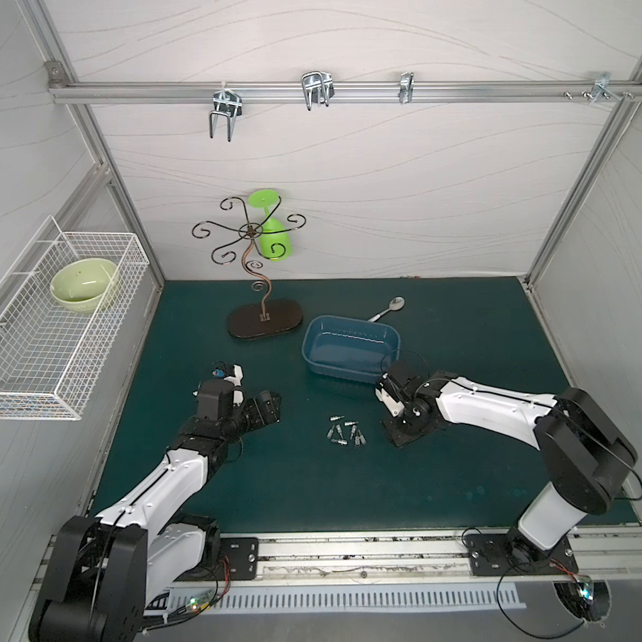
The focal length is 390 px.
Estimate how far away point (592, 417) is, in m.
0.485
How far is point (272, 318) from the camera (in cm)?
112.0
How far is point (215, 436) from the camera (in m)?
0.680
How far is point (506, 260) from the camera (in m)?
1.229
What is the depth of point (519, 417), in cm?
52.2
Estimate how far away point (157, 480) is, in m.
0.529
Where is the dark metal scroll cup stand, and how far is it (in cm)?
(250, 324), 109.3 cm
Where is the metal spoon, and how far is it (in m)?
(397, 303), 1.163 m
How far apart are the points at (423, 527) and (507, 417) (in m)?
0.395
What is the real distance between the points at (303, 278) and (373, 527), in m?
0.719
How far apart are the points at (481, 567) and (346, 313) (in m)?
0.671
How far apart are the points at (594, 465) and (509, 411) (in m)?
0.110
